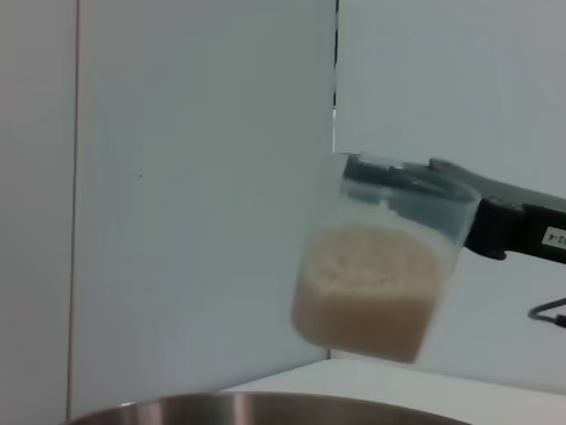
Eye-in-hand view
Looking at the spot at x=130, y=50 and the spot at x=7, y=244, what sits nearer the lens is the spot at x=7, y=244.
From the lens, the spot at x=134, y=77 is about 679 millimeters away.
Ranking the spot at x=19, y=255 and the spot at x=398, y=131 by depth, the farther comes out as the spot at x=398, y=131.
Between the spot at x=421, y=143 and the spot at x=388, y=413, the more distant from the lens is the spot at x=421, y=143.
